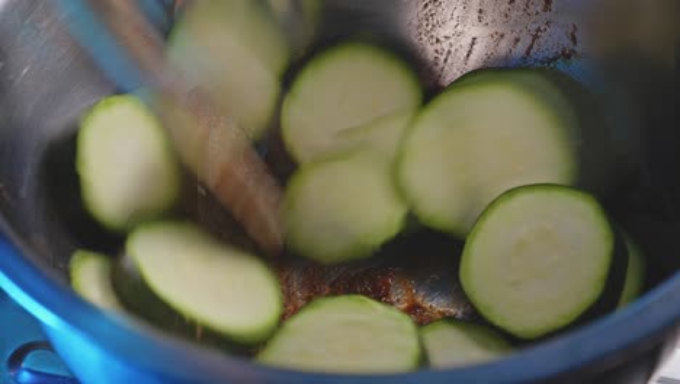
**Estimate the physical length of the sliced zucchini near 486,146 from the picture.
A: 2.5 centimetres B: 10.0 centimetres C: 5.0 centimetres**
C

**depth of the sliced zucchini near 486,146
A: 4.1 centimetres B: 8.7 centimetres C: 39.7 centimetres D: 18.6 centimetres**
C

